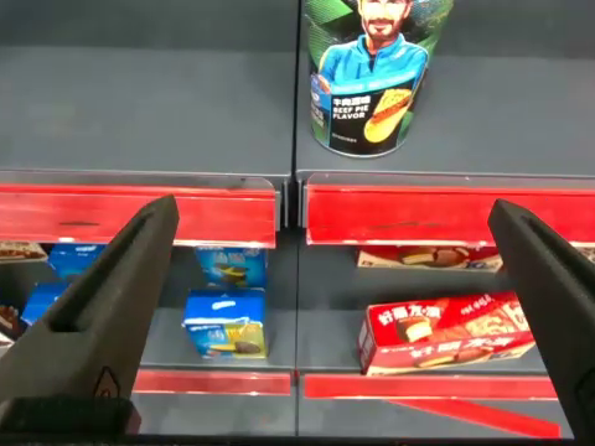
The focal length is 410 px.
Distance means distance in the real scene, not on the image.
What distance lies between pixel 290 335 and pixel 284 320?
0.024 metres

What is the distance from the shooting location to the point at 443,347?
1.599 ft

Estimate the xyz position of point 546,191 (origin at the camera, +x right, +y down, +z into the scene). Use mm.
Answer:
(150, -19, 240)

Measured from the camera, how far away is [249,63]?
1.022 ft

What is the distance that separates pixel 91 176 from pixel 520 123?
283 mm

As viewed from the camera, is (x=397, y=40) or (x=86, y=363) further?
(x=397, y=40)

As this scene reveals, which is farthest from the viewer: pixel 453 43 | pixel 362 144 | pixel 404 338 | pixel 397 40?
pixel 404 338

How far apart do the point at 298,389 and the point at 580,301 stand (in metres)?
0.542

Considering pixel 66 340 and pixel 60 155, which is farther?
pixel 60 155

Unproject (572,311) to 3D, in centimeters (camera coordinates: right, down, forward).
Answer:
(5.9, 1.9, 8.4)

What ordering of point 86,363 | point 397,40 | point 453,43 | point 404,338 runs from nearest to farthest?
1. point 86,363
2. point 397,40
3. point 453,43
4. point 404,338

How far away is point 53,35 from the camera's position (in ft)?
1.111

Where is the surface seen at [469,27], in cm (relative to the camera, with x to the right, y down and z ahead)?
(14.4, -16.4, 33.4)

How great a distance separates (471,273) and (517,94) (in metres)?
0.392

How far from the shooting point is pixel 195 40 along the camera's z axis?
330 millimetres

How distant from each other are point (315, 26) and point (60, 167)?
17.8cm

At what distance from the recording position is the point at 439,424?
0.748m

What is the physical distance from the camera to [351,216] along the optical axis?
0.249 metres

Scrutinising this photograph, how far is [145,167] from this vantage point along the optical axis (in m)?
0.255

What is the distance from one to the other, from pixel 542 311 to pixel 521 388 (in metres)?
0.555

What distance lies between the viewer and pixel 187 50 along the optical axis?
0.323 metres

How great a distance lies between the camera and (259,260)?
0.539m
